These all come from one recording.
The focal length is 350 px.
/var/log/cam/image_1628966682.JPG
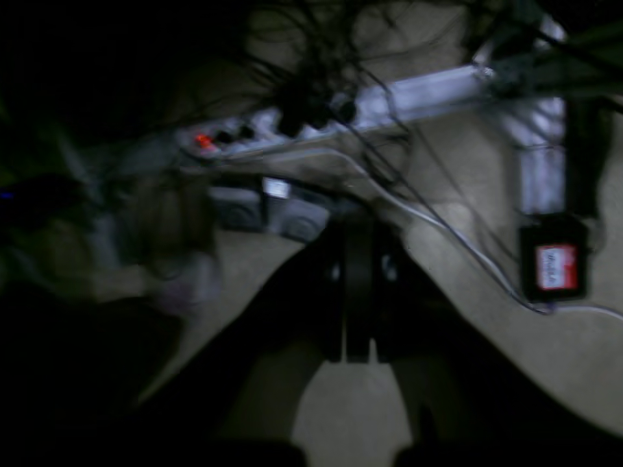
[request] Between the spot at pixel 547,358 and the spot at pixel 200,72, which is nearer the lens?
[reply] spot at pixel 200,72
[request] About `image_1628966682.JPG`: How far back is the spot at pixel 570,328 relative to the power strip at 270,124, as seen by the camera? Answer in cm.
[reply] 16.2
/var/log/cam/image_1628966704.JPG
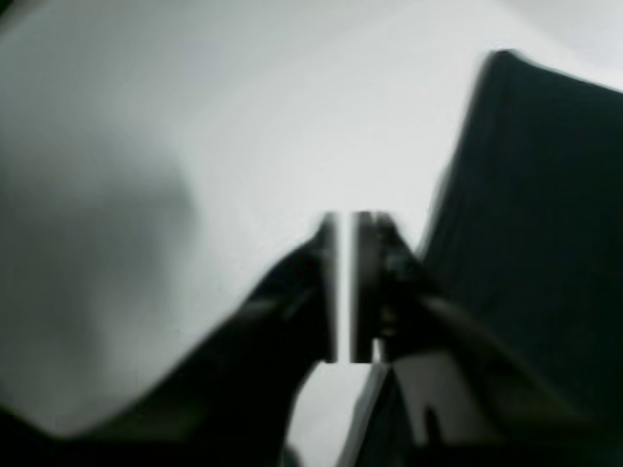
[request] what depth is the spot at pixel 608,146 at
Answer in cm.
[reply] 24.6
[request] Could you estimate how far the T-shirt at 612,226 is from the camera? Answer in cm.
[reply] 23.3
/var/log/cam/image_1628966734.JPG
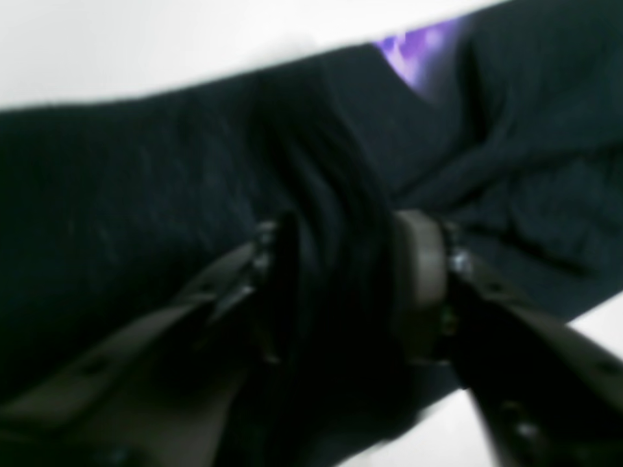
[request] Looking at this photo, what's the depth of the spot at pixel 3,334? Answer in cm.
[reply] 15.4
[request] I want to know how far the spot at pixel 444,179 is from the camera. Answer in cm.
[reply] 18.6
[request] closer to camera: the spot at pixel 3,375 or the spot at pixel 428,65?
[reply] spot at pixel 3,375
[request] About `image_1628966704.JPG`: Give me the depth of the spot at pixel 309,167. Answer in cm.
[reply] 25.1
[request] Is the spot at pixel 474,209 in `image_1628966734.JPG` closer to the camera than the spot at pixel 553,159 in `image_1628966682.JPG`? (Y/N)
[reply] Y
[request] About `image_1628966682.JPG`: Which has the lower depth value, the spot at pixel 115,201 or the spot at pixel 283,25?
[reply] spot at pixel 283,25
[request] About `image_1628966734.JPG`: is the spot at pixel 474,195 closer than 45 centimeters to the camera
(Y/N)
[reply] Y
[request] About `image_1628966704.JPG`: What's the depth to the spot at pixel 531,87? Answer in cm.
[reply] 26.0
